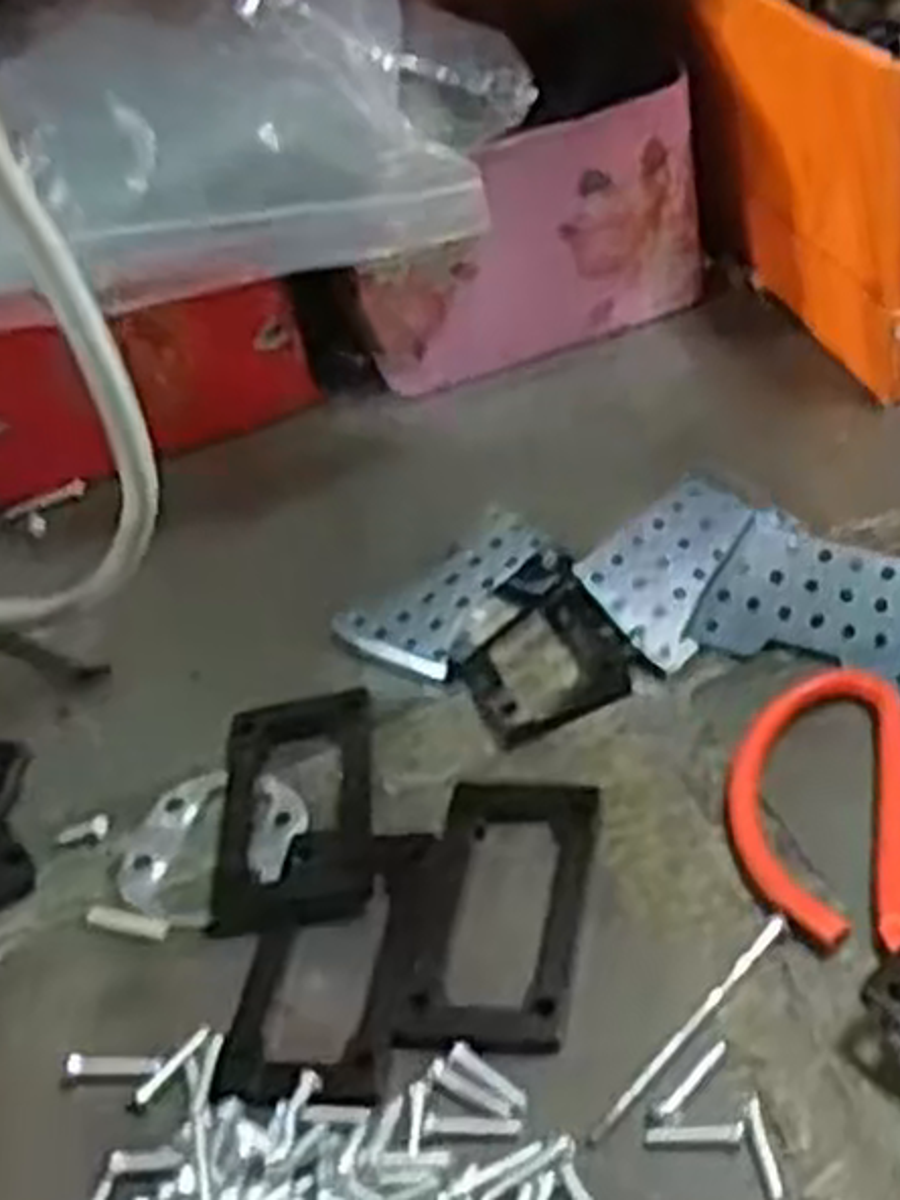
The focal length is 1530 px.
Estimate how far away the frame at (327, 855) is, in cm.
42.4
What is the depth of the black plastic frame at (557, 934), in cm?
38.9
